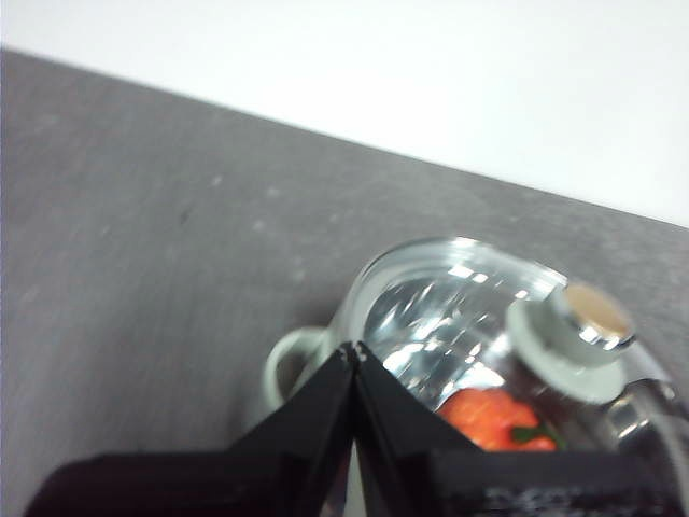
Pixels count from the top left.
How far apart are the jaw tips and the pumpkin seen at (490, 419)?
7.8 inches
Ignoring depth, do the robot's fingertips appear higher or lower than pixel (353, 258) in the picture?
lower
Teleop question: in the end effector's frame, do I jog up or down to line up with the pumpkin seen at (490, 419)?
down
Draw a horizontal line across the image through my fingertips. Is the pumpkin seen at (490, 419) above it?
no
